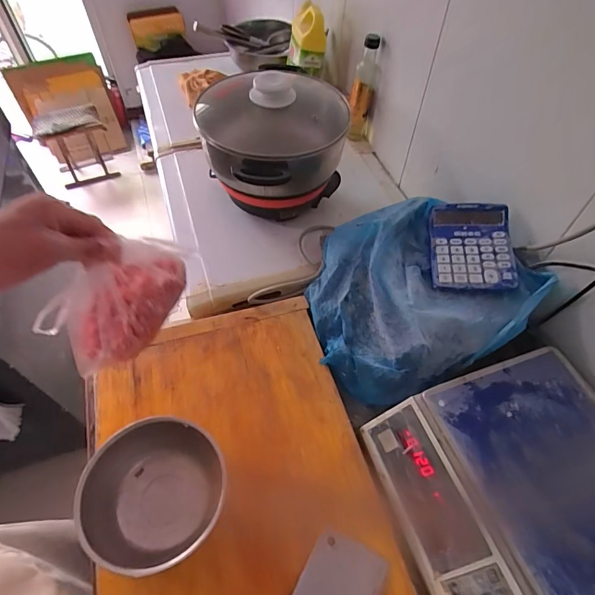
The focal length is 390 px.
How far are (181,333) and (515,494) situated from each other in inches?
20.49

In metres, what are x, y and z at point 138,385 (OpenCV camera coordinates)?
(-0.247, 0.137, 0.612)

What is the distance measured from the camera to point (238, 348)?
647 millimetres

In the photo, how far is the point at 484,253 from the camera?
59.8 cm

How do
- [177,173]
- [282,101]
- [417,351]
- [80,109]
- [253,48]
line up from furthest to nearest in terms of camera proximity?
1. [80,109]
2. [253,48]
3. [177,173]
4. [282,101]
5. [417,351]

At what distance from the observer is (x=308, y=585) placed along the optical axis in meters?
0.462

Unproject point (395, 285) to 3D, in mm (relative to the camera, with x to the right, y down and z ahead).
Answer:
(148, -18, 592)

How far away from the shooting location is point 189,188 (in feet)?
3.358

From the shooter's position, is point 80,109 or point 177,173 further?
point 80,109

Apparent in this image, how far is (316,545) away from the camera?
47.9 cm

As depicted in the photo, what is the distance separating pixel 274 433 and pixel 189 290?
325 mm

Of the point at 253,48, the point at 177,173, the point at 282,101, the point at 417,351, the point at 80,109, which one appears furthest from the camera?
the point at 80,109

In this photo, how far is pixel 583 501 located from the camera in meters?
0.453

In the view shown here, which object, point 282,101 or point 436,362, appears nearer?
point 436,362

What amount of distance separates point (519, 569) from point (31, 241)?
596 mm

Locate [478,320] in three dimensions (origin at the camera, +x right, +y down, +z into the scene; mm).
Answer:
(257, 32, 558)

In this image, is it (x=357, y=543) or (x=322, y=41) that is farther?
(x=322, y=41)

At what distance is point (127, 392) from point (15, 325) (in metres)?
0.684

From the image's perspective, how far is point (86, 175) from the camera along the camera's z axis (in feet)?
7.618

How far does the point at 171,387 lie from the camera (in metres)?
0.612

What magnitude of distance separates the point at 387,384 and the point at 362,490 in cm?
15.3

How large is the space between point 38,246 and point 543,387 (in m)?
0.633

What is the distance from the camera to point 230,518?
49.7 cm
